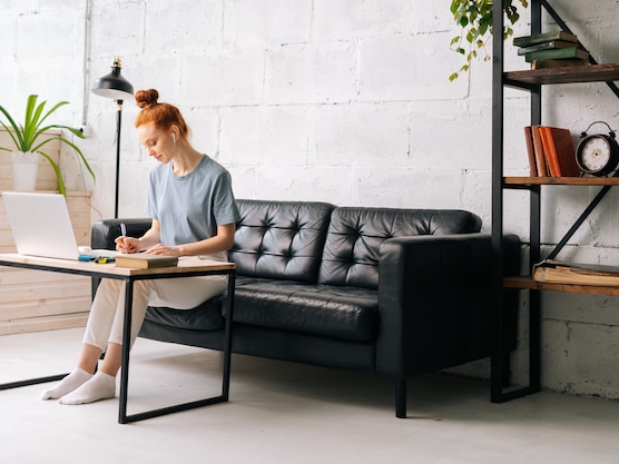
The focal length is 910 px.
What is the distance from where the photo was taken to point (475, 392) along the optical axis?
3.93 meters

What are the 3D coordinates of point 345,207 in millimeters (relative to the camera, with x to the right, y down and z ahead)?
(169, -114, 4256)

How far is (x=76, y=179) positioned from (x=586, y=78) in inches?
133

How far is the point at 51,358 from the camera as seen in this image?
14.2 feet

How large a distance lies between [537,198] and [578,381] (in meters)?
0.80

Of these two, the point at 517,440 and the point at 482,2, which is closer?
the point at 517,440

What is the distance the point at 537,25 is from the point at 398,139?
85 cm

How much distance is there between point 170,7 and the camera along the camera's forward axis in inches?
210

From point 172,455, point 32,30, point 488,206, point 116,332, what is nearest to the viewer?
point 172,455

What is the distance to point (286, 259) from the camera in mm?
4288

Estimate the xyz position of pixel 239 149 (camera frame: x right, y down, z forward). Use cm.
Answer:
(-38, -46, 503)

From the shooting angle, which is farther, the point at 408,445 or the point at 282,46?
the point at 282,46

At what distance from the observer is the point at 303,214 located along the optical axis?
14.2 ft

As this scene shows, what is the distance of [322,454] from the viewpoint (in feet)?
9.40

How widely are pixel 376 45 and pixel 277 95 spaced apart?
2.15 ft

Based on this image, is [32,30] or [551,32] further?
[32,30]

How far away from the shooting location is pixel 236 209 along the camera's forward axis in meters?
3.65

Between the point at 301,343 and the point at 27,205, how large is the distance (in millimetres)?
1167

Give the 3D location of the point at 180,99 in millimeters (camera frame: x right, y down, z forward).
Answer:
(-750, -773, 5312)

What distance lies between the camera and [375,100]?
14.8ft

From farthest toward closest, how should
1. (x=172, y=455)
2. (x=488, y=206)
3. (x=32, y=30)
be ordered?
1. (x=32, y=30)
2. (x=488, y=206)
3. (x=172, y=455)

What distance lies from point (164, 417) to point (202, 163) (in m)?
1.06

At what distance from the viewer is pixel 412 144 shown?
14.4 ft
